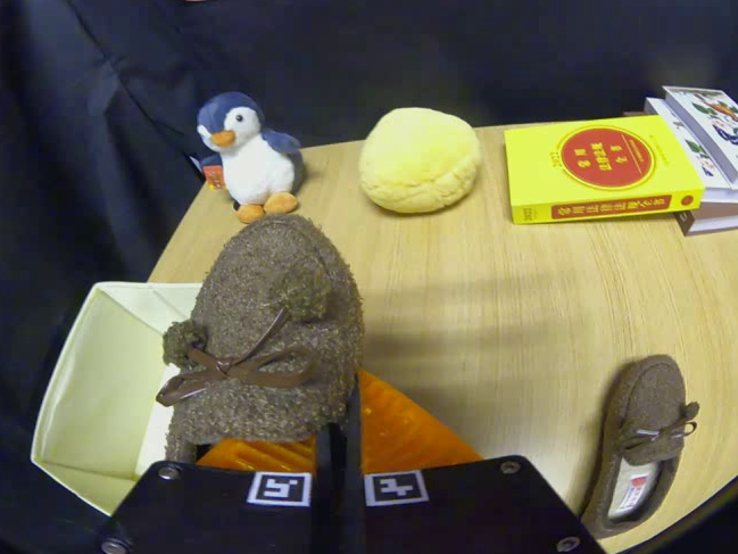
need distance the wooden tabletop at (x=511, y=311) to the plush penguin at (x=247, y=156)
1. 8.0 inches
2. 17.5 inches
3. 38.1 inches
2.
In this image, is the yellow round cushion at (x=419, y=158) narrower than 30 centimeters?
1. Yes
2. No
1.
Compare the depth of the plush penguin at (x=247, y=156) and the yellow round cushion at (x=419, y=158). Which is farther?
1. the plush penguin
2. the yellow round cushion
1.
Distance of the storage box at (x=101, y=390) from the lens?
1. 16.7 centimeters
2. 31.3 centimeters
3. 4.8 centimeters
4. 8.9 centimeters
2.
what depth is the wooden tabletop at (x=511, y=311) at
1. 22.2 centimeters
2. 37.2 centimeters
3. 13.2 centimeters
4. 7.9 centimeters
2.
